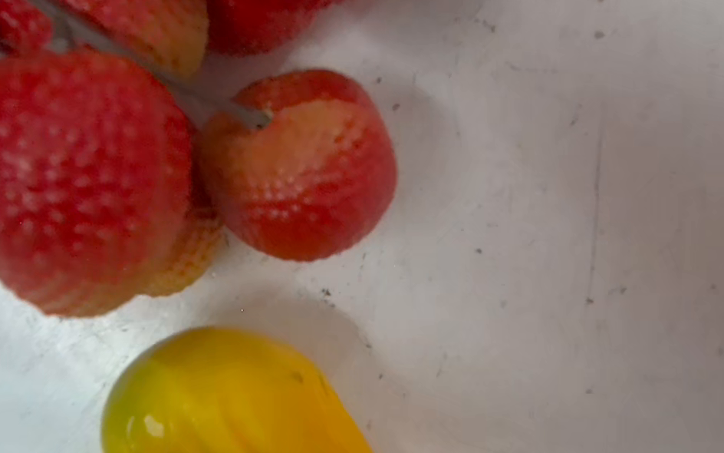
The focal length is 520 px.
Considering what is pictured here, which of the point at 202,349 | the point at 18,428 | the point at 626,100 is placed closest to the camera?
the point at 202,349

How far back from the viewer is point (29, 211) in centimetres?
6.7

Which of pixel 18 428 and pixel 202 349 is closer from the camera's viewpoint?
pixel 202 349

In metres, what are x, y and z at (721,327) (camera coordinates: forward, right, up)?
(0.157, 0.097, -0.027)

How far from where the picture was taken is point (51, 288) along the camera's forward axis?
72mm

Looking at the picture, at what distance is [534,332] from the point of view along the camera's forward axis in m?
0.149

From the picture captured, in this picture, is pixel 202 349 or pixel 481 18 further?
pixel 481 18

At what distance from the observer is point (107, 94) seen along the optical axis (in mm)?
72

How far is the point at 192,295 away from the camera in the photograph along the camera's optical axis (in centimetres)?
13.4

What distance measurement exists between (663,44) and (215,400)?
0.143 meters

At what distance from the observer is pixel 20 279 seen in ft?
0.234

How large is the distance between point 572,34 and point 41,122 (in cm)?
13.3

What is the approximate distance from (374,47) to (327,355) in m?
0.078

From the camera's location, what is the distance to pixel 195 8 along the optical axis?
0.297 feet

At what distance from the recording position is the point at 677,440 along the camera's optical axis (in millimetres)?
156

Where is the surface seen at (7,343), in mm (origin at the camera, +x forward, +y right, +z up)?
(128, -98, -30)

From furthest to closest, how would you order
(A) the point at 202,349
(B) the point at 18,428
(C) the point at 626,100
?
(C) the point at 626,100, (B) the point at 18,428, (A) the point at 202,349

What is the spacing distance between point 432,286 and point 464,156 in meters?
0.034

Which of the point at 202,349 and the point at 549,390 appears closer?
the point at 202,349

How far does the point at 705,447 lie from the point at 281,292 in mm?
126

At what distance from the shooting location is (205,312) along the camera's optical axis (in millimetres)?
135

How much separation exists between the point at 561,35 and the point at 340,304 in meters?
0.089

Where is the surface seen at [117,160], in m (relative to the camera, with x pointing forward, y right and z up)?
(0.073, -0.037, 0.009)
